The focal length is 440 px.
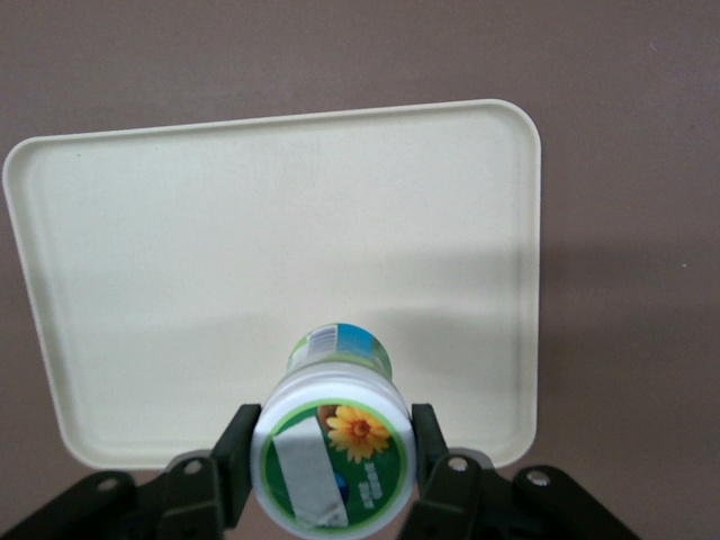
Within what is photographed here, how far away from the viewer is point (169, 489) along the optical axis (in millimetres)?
97

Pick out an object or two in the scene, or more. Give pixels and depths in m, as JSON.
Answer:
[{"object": "green gum", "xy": [335, 450], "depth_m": 0.135}, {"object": "cream tray", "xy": [224, 224], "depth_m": 0.318}]

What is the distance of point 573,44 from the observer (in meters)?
0.279

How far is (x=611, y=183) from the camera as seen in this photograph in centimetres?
29.5

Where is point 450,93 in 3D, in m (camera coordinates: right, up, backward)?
(0.057, 0.119, -0.291)

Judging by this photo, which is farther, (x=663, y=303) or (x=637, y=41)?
(x=663, y=303)

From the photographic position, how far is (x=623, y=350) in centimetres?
31.7

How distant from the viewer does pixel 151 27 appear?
0.297 m

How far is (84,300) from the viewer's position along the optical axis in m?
0.338

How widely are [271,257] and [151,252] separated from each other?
93mm

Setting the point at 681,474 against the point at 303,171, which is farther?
the point at 681,474

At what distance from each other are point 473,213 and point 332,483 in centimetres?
21.6

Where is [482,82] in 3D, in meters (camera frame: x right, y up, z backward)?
(0.078, 0.126, -0.288)

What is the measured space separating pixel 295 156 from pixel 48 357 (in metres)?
0.259

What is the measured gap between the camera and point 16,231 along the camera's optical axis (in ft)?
1.073

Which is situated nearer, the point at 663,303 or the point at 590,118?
the point at 590,118

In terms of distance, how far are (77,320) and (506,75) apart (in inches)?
14.53

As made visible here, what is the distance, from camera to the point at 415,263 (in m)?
0.313
